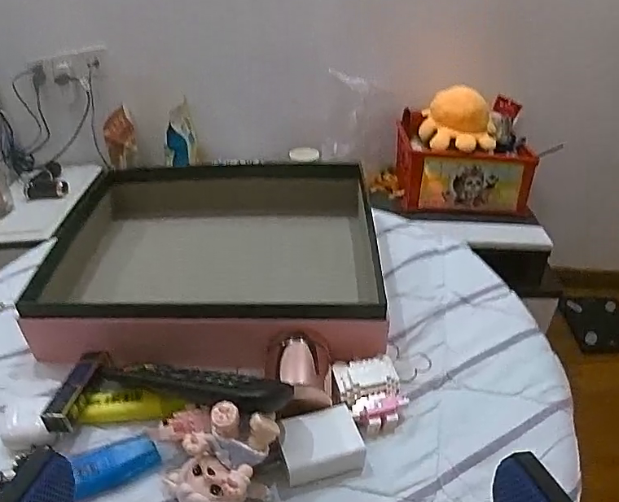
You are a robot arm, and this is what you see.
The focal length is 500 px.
Prompt: What's the spatial distance between the surface at (566, 303) and the surface at (103, 29)?
Response: ~1608 millimetres

Prompt: What's the spatial distance between the surface at (401, 357) and the surface at (10, 190)?
Response: ~1304 millimetres

Prompt: What's the spatial distance between the surface at (348, 437) and the surface at (370, 443)?
Response: ~26 millimetres

Prompt: Please compare the surface at (10, 190) and the surface at (182, 386) and say which is nearer to the camera.
Response: the surface at (182, 386)

Prompt: Say the depth of the surface at (348, 437).
Response: ~287 millimetres

Prompt: Estimate the camera's range to the surface at (103, 29).
Response: ~1161 millimetres

Prompt: Estimate the camera's range to the surface at (401, 357).
Response: ~369 millimetres

